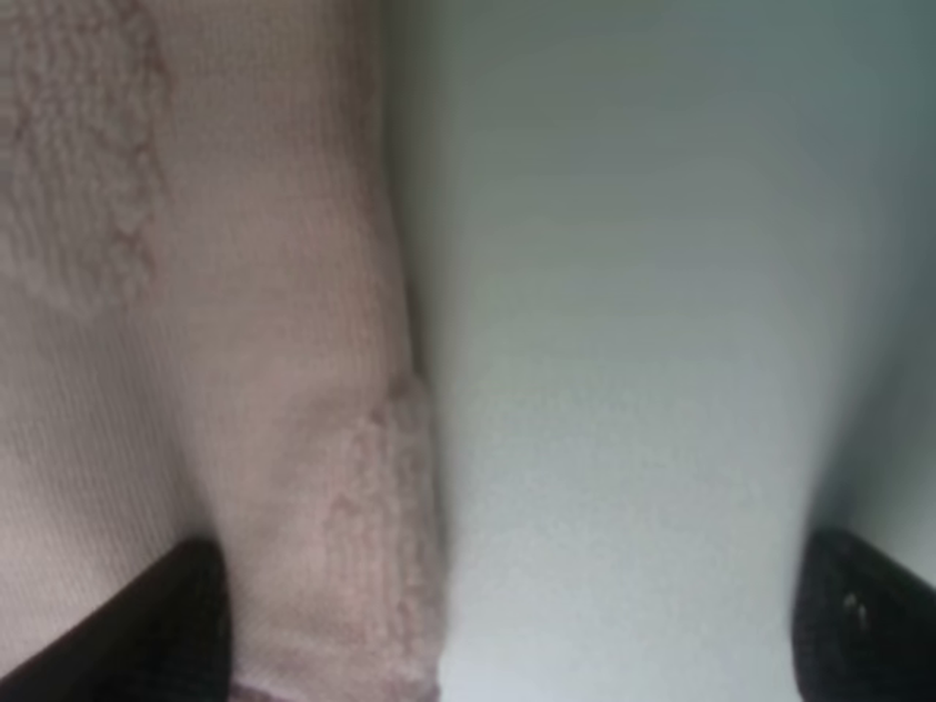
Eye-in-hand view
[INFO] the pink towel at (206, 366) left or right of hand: left
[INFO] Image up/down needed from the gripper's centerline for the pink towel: up
